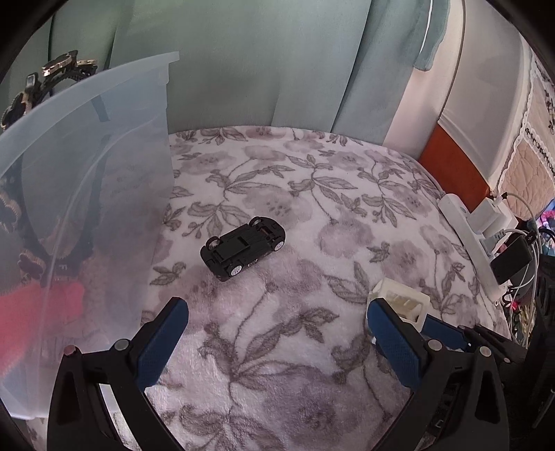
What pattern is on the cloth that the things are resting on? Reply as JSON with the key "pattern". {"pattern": "flowers and leaves"}
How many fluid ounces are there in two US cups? Two US cups hold 16 US fluid ounces.
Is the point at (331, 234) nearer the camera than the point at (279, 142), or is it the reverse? point at (331, 234)
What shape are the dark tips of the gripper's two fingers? Flat with rounded ends
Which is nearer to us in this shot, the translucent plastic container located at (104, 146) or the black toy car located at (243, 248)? translucent plastic container
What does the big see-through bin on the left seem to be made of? It seems to be made of translucent plastic.
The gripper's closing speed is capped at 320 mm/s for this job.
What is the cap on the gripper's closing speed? The closing speed is capped at 320 mm/s.
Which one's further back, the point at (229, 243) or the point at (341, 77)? point at (341, 77)
